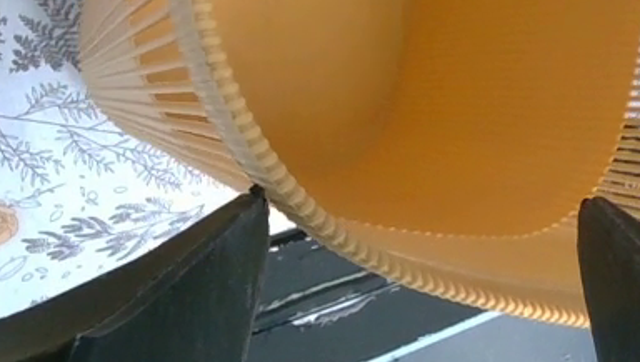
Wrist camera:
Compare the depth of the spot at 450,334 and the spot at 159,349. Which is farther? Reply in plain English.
The farther one is the spot at 450,334.

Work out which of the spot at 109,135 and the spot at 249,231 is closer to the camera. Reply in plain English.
Should be the spot at 249,231.

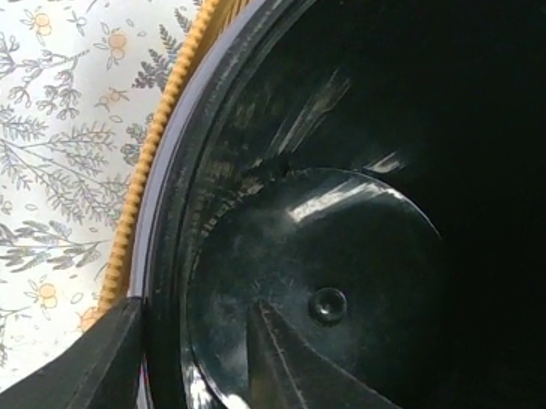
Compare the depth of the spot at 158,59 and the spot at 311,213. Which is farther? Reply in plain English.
The farther one is the spot at 158,59.

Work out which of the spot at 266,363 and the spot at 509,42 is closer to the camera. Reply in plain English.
Should be the spot at 266,363.

